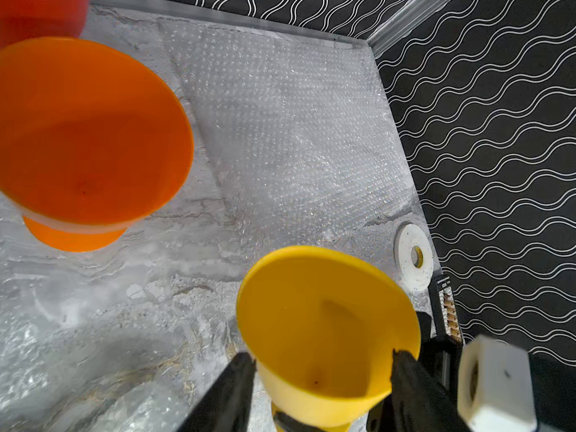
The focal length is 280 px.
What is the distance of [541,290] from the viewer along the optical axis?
19.31 inches

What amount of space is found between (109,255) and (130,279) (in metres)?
0.027

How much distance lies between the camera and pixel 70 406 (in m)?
0.249

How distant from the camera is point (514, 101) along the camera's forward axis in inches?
18.07

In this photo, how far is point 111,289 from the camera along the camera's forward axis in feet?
0.906

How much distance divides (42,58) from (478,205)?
660mm

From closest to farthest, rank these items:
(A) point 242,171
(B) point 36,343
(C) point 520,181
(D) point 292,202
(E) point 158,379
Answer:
1. (B) point 36,343
2. (E) point 158,379
3. (A) point 242,171
4. (D) point 292,202
5. (C) point 520,181

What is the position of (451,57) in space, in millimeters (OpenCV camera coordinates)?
(333, -303, 527)

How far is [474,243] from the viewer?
0.575 m

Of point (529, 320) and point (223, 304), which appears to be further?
point (529, 320)

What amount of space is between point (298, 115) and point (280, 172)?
97 mm

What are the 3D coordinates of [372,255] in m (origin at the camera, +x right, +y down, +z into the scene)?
(0.149, 0.064, 0.476)

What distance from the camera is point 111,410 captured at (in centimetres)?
26.1

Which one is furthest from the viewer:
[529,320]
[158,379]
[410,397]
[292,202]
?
[529,320]

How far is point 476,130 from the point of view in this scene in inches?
20.52

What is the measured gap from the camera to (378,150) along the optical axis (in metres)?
0.533

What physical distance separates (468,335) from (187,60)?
771 millimetres

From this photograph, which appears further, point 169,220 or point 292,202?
point 292,202

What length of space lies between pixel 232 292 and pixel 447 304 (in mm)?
460

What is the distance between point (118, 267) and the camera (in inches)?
11.08

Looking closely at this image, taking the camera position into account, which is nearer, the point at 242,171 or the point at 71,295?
the point at 71,295

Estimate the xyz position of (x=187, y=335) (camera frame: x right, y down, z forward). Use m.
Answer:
(-0.098, 0.112, 0.301)

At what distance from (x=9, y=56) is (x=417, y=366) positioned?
0.682 ft
